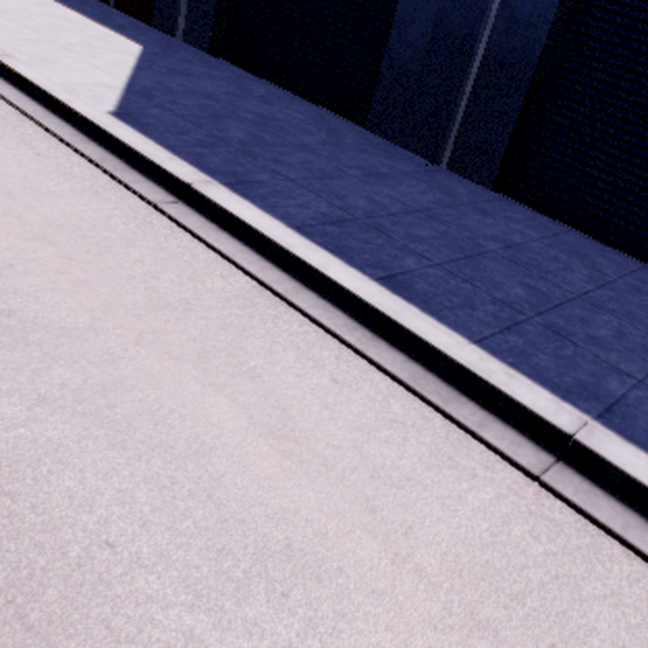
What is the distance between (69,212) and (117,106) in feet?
11.1

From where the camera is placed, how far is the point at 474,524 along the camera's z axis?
14.3ft

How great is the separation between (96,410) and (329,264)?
2867 millimetres

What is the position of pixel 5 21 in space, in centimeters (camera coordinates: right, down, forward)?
(-580, -560, 1262)

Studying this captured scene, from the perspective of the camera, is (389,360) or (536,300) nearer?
(389,360)

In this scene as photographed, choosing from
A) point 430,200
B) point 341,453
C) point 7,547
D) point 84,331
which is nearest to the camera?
point 7,547

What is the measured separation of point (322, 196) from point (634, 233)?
198 inches

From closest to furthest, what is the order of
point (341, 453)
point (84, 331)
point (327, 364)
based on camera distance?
point (341, 453)
point (84, 331)
point (327, 364)

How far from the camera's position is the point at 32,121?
907 centimetres

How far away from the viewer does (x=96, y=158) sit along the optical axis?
27.1ft

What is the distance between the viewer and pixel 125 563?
3.59m

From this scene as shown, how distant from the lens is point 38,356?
192 inches

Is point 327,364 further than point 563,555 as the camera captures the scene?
Yes

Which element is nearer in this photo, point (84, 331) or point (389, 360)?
point (84, 331)

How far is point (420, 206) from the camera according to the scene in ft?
30.0

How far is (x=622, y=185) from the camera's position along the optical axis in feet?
32.3

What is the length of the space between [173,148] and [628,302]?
6073 millimetres

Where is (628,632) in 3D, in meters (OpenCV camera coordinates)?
(1.82, 1.82, 3.87)

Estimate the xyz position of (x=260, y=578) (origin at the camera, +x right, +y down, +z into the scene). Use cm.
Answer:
(-32, 135, 368)

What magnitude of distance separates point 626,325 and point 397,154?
5.54 meters

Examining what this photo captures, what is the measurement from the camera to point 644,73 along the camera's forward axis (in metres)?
9.25

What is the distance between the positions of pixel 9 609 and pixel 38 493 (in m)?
0.72

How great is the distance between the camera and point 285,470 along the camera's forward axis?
14.5ft
